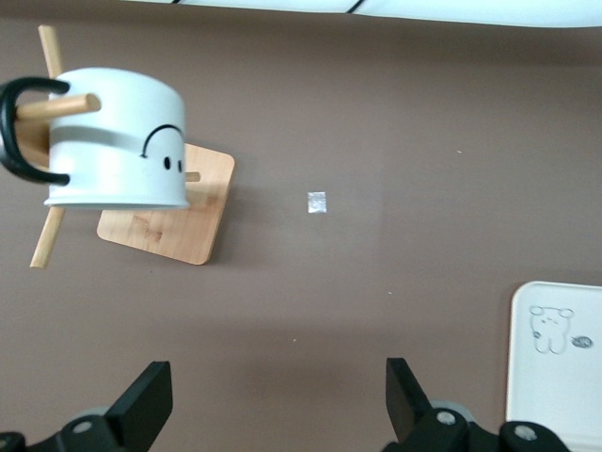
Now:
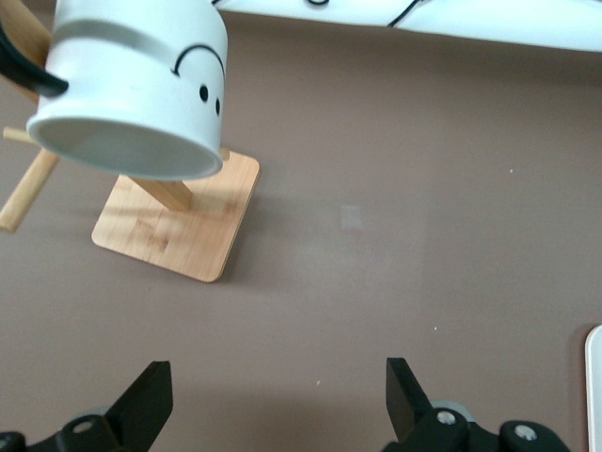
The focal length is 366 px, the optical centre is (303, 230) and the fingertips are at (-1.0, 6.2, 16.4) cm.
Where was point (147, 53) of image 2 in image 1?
[121, 147]
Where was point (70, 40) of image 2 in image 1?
[64, 142]
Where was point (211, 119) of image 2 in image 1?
[175, 180]
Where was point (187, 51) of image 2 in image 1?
[151, 135]
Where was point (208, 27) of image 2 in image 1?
[165, 110]
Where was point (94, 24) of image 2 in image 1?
[81, 130]
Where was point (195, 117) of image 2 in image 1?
[162, 184]
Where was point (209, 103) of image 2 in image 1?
[172, 168]
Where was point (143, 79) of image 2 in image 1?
[121, 168]
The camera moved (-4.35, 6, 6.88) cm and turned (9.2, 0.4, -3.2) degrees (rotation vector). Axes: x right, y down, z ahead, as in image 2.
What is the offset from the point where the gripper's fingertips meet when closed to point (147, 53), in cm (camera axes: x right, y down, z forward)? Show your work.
In image 1: (121, 147)
Lens distortion: small
Without the rotation = (121, 147) rotated by (-9.2, -0.4, 3.2) degrees = (126, 197)
Disparity in y = 197 − 53 = 144 px
Pixels from centre = 197 − 230 = -33 px
Depth = (focal length × move down − pixels from centre × move ahead) ÷ disparity = (366 × 6 − (-33) × 6.88) ÷ 144 = (2196 − (-227.04)) ÷ 144 = 2423.04 ÷ 144 = 16.8 cm
Right of the camera ≈ -7.3 cm
Down from the camera ≈ -8.3 cm
Offset = (right, down, depth) − fingertips = (-7.3, -8.3, 16.8) − (-1.0, 6.2, 16.4) = (-6.3, -14.5, 0.4) cm
Between the fingers? no
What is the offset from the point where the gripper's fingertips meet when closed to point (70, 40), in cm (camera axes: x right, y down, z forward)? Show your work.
In image 1: (64, 142)
Lens distortion: small
Without the rotation = (64, 142) rotated by (-9.2, -0.4, 3.2) degrees = (71, 189)
Disparity in y = 189 − 40 = 149 px
Pixels from centre = 189 − 230 = -41 px
Depth = (focal length × move down − pixels from centre × move ahead) ÷ disparity = (366 × 6 − (-41) × 6.88) ÷ 149 = (2196 − (-282.08)) ÷ 149 = 2478.08 ÷ 149 = 16.6 cm
Right of the camera ≈ -10.7 cm
Down from the camera ≈ -8.7 cm
Offset = (right, down, depth) − fingertips = (-10.7, -8.7, 16.6) − (-1.0, 6.2, 16.4) = (-9.7, -14.9, 0.2) cm
Between the fingers? no
